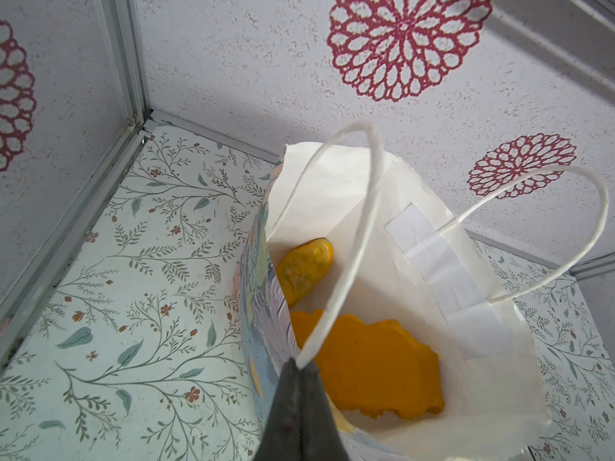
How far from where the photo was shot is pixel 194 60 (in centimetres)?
42.3

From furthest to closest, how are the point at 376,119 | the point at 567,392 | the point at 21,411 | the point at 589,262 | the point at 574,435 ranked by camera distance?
the point at 589,262 > the point at 567,392 > the point at 574,435 > the point at 376,119 > the point at 21,411

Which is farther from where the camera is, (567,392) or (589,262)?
(589,262)

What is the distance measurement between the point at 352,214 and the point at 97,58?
0.433 meters

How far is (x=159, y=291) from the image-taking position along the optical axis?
0.354 metres

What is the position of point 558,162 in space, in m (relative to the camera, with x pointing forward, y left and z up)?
(0.509, -0.480, 0.122)

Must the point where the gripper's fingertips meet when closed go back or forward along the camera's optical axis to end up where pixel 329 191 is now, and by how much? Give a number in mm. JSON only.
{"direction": "forward", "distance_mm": 175}

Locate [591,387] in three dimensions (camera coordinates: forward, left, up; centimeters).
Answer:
(57.7, -60.8, -31.4)

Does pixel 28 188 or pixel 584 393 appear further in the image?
pixel 584 393

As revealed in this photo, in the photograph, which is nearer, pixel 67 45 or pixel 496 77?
pixel 67 45

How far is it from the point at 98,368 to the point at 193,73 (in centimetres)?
43.4

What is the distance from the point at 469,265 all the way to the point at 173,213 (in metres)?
0.402

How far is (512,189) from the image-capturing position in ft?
1.897

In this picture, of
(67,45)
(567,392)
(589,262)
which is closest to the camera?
(67,45)

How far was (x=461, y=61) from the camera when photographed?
15.26 inches

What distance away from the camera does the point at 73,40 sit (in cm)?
32.2

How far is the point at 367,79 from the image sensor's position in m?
0.419

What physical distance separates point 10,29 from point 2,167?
0.443ft

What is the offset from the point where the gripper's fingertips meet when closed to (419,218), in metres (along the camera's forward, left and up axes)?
(0.153, -0.108, 0.061)

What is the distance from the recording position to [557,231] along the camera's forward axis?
66.6cm

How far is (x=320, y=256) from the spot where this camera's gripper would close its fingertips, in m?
0.229

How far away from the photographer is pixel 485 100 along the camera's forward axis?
430 mm

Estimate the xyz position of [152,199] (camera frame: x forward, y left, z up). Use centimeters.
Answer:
(40.6, 24.8, 4.6)

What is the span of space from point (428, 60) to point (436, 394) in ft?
1.347

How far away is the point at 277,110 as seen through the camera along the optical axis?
0.479 metres

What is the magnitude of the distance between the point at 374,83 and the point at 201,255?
14.90 inches

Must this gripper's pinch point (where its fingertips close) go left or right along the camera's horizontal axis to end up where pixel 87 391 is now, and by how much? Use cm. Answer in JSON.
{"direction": "left", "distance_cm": 24.5}
